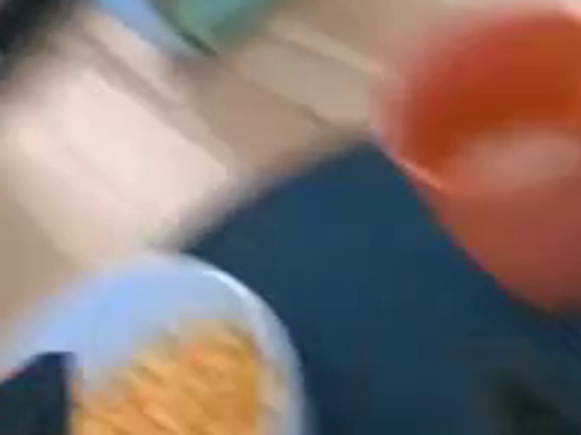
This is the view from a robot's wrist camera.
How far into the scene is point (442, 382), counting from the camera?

39.1 cm

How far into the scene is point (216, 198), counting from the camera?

51.9 cm

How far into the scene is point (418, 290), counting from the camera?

42.2 cm

